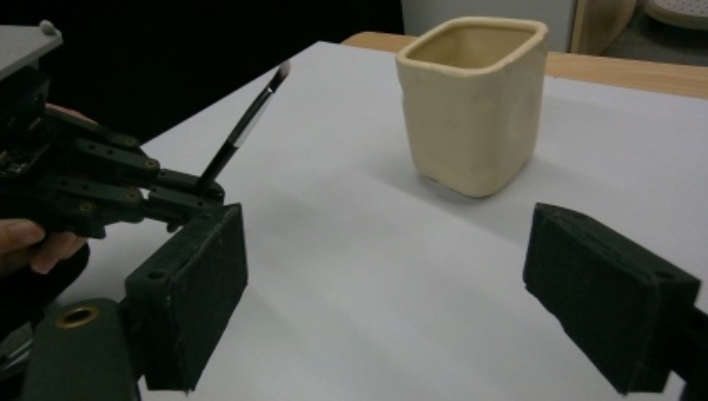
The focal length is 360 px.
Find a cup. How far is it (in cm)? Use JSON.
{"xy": [475, 101], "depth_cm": 21.8}
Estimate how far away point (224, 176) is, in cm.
39.6
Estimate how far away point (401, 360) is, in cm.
20.8
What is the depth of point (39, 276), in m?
0.236
